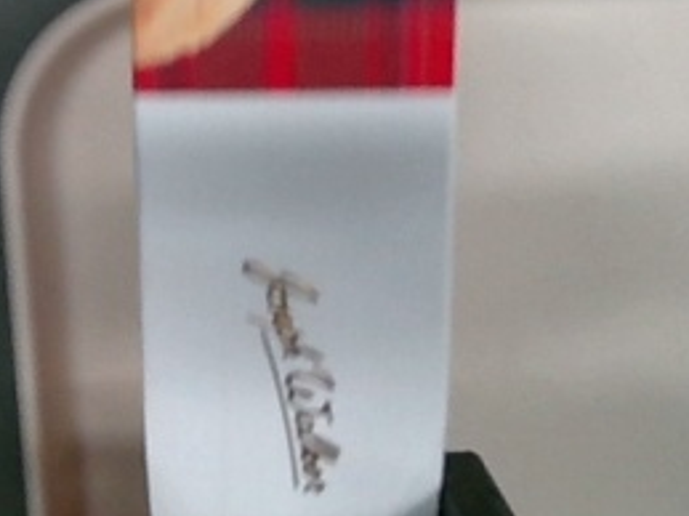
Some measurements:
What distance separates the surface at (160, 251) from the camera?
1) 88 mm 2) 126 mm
2
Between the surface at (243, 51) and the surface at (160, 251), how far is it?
27 mm.
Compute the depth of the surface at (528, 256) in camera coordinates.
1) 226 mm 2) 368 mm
1
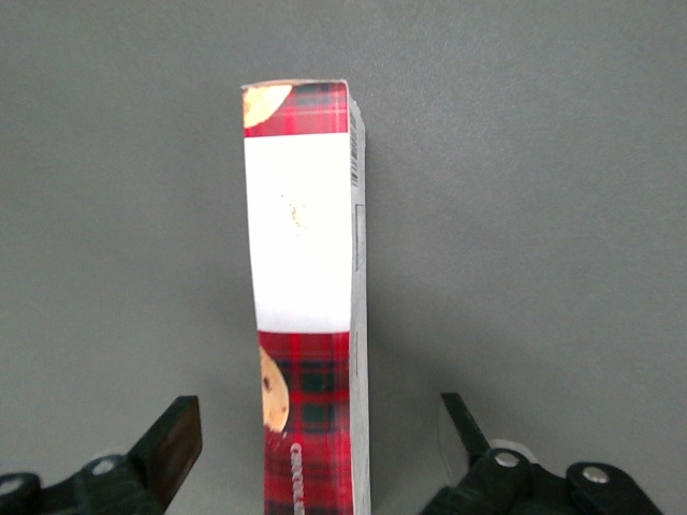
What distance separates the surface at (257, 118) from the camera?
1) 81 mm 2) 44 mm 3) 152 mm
3
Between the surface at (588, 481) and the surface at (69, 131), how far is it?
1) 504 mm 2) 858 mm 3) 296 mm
3
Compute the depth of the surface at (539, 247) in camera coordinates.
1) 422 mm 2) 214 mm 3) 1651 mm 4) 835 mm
2
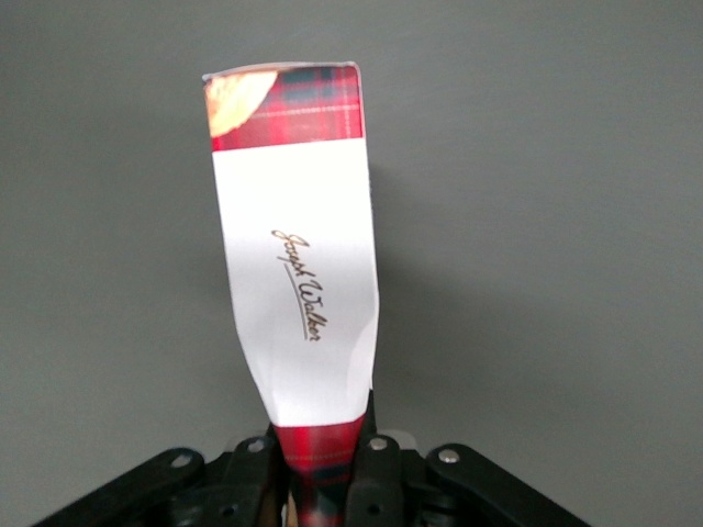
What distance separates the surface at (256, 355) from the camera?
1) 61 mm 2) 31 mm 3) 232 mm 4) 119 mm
4
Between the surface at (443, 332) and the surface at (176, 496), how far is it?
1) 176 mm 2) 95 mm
1
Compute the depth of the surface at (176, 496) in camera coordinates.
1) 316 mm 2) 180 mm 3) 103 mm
3
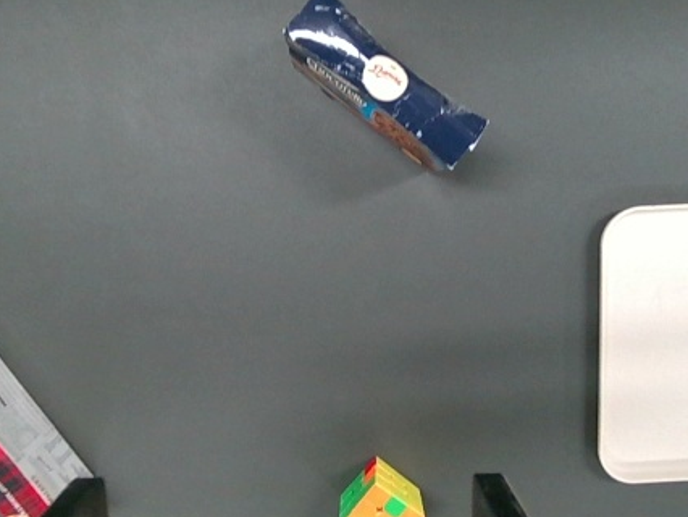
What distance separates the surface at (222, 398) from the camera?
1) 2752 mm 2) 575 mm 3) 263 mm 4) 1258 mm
2
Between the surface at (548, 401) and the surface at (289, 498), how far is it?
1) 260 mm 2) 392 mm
1
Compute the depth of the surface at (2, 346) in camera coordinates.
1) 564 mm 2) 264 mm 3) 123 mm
1
